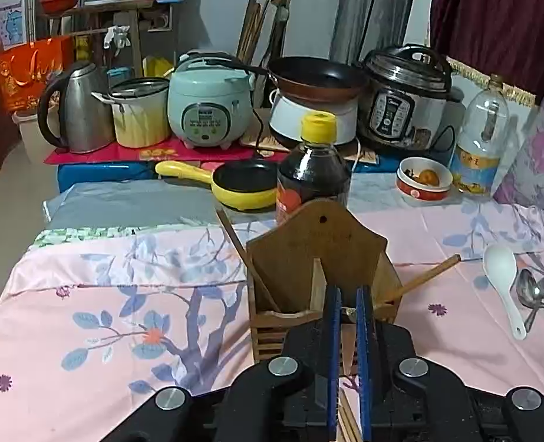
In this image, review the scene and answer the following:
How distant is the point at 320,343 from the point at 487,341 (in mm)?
441

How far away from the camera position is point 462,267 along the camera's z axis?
21.22 inches

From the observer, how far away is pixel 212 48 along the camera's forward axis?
85.66 inches

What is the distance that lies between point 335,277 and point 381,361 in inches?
11.90

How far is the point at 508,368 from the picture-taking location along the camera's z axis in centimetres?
36.9

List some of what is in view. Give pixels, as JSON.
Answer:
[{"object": "wooden chopstick holder", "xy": [323, 276]}]

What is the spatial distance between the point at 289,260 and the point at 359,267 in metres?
0.077

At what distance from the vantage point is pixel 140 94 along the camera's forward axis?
0.806m

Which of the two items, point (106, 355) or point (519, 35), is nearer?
point (106, 355)

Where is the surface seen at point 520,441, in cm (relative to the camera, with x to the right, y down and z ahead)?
(4.3, 4.3, 4.6)

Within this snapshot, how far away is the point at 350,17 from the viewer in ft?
6.297

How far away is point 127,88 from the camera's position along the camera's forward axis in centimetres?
81.3

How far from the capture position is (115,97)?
795mm

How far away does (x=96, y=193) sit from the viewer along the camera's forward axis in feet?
2.431

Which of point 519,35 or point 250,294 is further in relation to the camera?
point 519,35

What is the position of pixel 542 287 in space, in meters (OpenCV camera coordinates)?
(0.443, 0.120, 0.476)

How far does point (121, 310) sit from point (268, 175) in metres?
0.395
